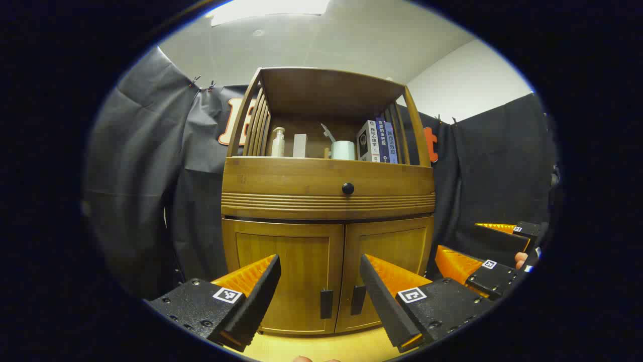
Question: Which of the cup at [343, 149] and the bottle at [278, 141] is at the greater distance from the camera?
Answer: the bottle

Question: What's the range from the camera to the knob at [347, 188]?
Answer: 33.2cm

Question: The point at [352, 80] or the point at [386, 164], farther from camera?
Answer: the point at [352, 80]

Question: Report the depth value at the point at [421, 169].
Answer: 37.4cm

